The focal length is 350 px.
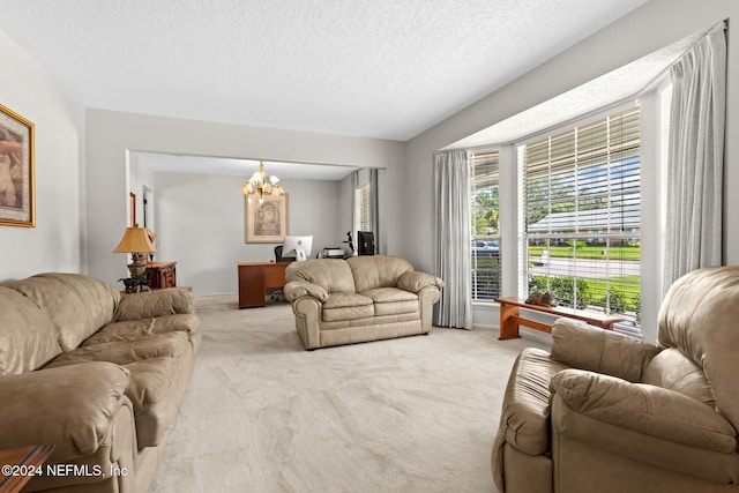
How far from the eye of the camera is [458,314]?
4.52m

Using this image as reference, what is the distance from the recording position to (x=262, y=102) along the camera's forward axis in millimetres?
3746

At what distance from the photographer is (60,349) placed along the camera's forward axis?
81.7 inches

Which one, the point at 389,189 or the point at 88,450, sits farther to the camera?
the point at 389,189

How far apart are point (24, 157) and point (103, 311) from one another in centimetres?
129

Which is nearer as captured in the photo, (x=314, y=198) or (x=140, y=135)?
(x=140, y=135)

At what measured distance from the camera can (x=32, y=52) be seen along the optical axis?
8.93 feet

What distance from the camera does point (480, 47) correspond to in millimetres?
2717

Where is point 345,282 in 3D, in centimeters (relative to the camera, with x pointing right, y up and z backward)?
(-31, -47, -452)

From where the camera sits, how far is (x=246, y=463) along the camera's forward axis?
181 cm

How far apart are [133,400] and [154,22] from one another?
2385 millimetres

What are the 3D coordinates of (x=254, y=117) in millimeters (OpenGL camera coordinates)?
(-1385, 1560, -4184)

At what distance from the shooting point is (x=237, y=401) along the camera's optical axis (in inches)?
99.6

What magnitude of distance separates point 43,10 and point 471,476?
3731 millimetres

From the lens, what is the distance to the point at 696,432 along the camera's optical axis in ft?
3.51

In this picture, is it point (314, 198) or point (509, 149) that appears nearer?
point (509, 149)

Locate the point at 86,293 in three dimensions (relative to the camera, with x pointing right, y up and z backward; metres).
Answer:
(-2.09, -0.35, -2.56)

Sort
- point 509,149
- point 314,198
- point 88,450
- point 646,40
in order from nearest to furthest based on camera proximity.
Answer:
point 88,450, point 646,40, point 509,149, point 314,198

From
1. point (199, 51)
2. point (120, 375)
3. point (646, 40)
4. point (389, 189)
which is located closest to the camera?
point (120, 375)

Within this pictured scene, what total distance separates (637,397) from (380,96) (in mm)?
3344

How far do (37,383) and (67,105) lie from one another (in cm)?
339

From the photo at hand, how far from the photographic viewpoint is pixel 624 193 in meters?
3.04

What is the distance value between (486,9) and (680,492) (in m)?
2.62
